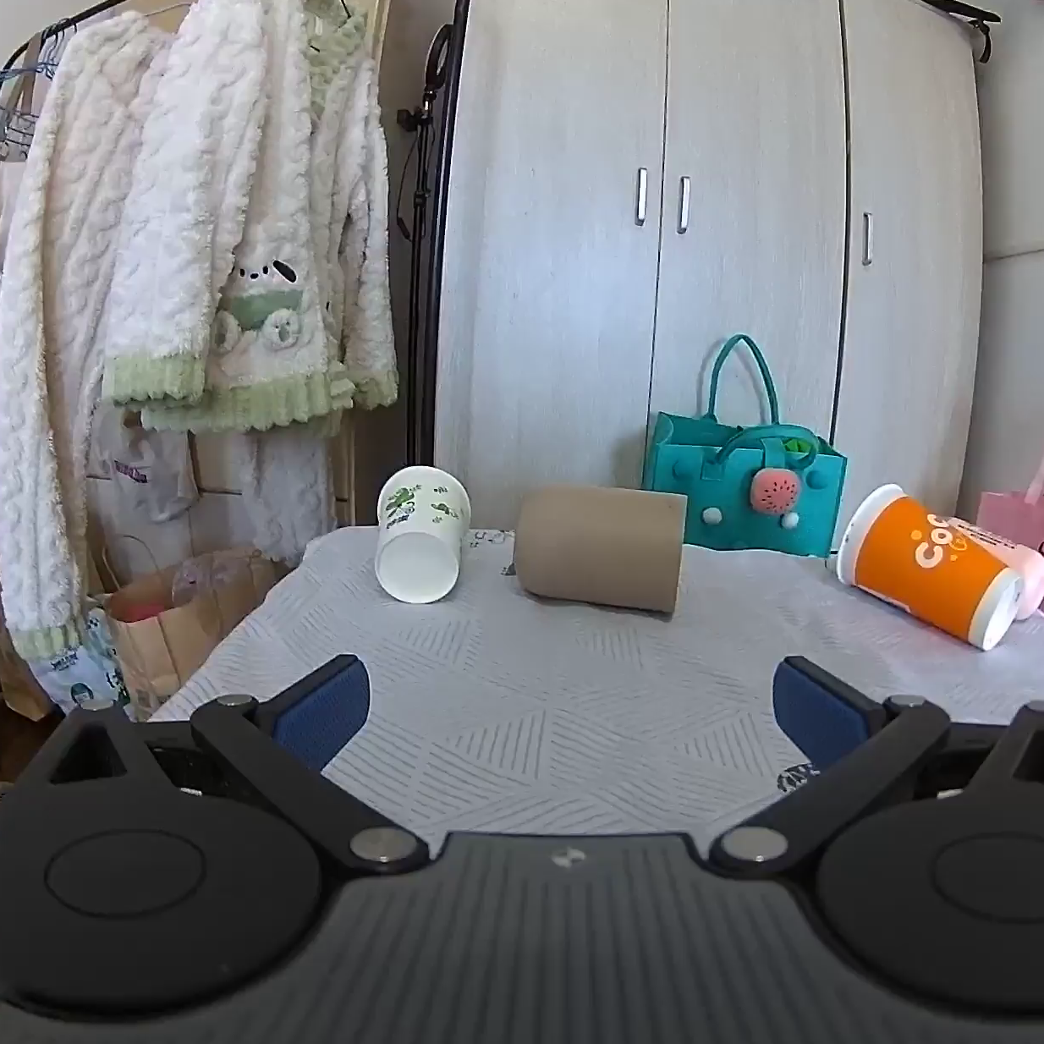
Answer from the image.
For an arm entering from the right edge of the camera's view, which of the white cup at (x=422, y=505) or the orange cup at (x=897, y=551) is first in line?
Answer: the orange cup
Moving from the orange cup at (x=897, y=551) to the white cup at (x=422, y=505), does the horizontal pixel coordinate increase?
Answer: no
